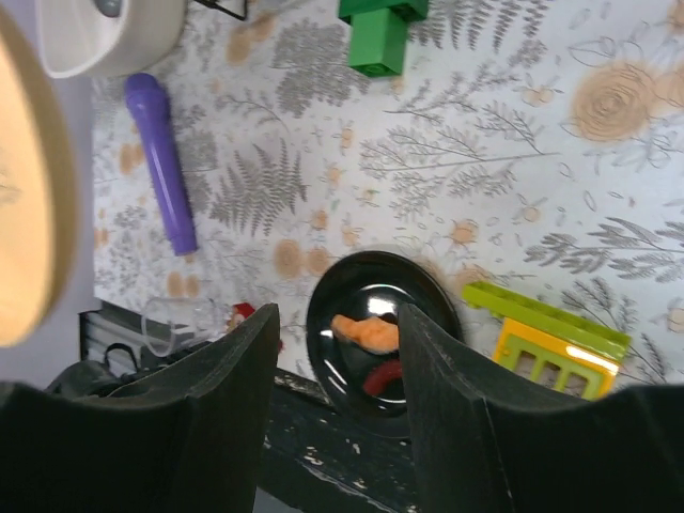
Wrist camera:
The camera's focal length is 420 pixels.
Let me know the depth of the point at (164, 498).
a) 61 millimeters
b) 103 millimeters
a) 61 millimeters
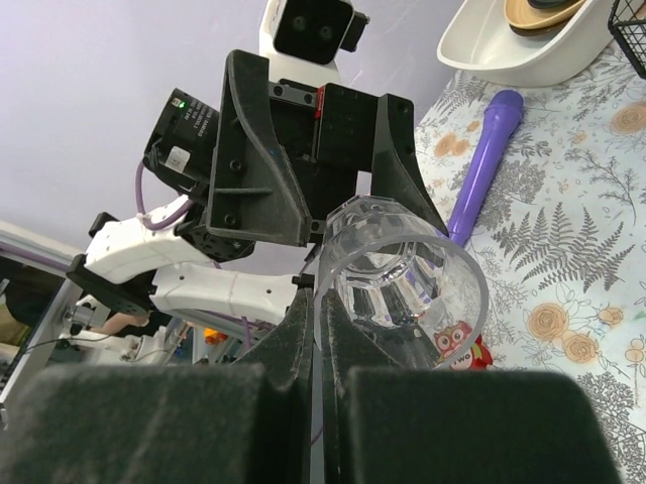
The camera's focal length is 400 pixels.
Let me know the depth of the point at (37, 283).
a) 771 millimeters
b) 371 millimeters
a) 771 millimeters
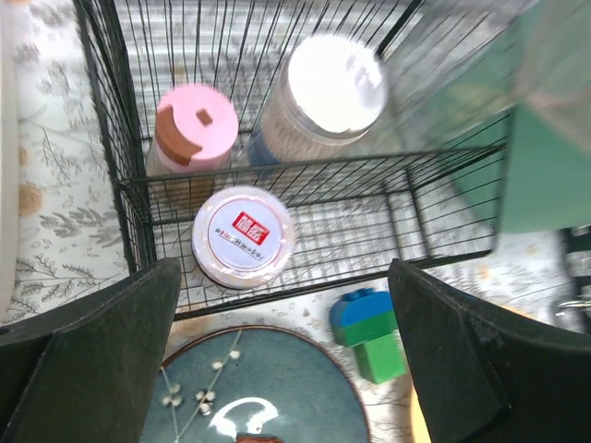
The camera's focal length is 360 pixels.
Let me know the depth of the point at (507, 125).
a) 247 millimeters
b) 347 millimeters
a) 247 millimeters
